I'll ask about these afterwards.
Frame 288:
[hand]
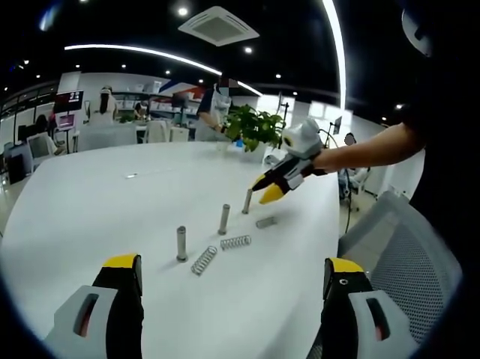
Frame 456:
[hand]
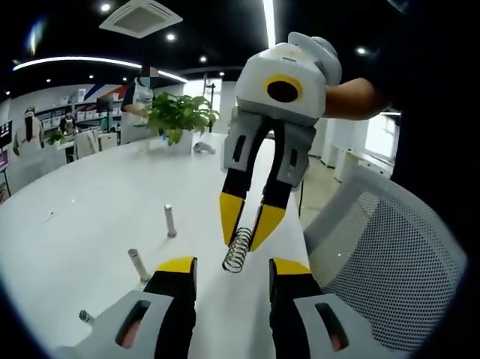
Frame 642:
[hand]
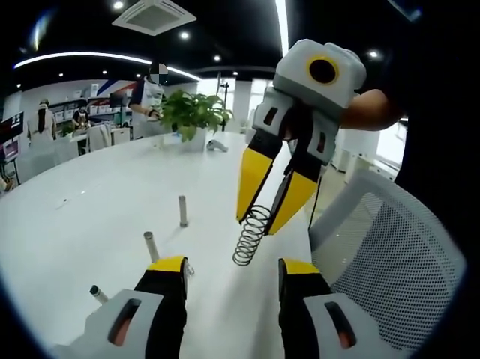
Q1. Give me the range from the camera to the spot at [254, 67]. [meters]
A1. I'd say 3.562m.

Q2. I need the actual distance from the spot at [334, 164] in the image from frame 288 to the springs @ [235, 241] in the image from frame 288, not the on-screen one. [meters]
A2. The distance is about 0.259m.

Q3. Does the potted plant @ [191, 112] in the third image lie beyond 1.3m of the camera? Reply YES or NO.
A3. NO

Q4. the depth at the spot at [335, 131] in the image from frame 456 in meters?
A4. About 3.996m from the camera.

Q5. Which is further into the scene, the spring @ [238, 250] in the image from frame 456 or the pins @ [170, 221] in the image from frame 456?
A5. Probably the pins.

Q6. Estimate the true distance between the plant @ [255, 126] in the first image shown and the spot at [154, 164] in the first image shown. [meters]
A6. About 0.553m, straight-line.

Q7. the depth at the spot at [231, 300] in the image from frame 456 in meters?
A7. I'd say 0.151m.

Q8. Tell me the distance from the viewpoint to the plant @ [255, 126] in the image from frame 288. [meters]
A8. Maybe 0.823m.

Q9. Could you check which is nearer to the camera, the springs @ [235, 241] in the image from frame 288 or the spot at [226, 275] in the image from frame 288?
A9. The spot at [226, 275] in the image from frame 288 is closer to the camera.

